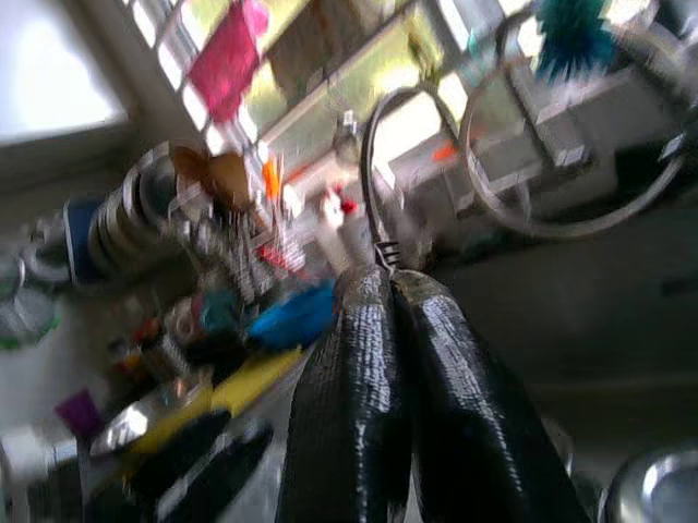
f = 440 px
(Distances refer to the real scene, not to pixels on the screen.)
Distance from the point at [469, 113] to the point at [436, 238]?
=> 8.4 inches
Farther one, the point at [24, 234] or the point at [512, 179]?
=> the point at [24, 234]
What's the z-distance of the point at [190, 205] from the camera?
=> 31.3 inches
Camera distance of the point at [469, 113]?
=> 21.8 inches
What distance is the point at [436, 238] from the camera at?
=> 27.5 inches
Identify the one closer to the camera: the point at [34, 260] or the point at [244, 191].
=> the point at [244, 191]
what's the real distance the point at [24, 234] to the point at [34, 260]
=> 3.2 inches
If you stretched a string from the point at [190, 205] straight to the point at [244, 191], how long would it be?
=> 4.3 inches
